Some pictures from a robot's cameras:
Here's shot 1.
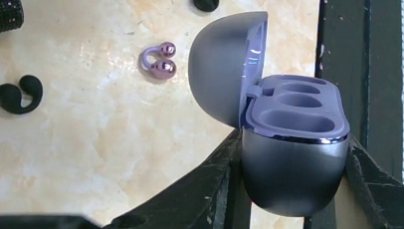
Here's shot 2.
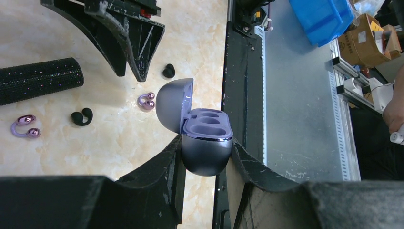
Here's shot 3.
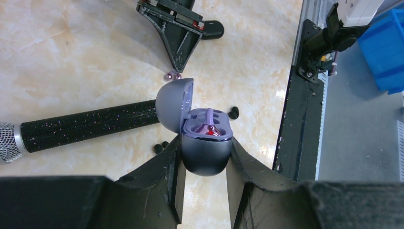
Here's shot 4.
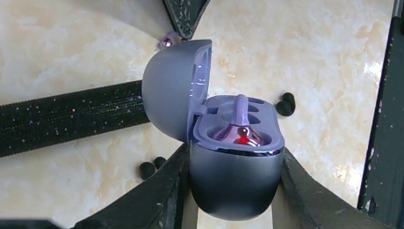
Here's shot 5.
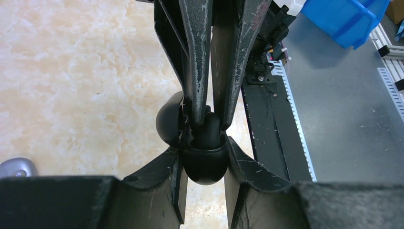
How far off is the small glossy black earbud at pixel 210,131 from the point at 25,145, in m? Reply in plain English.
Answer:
Just about 0.379 metres.
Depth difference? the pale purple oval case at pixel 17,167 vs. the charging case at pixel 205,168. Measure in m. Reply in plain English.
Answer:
The pale purple oval case at pixel 17,167 is farther by 0.199 metres.
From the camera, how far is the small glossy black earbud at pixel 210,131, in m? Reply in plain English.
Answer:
0.100 metres from the camera.
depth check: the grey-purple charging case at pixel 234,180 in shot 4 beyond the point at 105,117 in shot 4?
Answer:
no
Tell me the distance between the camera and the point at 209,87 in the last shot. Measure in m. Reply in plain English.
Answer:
0.458 metres from the camera.
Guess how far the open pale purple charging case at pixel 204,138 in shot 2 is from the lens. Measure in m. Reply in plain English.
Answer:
It's 0.100 metres away.
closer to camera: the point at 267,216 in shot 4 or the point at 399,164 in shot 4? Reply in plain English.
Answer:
The point at 267,216 in shot 4 is closer to the camera.
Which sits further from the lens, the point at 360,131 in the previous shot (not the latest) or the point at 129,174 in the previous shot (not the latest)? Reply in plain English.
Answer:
Looks like the point at 360,131 in the previous shot (not the latest).
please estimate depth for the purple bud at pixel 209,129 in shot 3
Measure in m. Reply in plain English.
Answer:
Roughly 0.104 metres.
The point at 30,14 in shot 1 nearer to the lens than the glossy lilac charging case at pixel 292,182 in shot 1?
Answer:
no
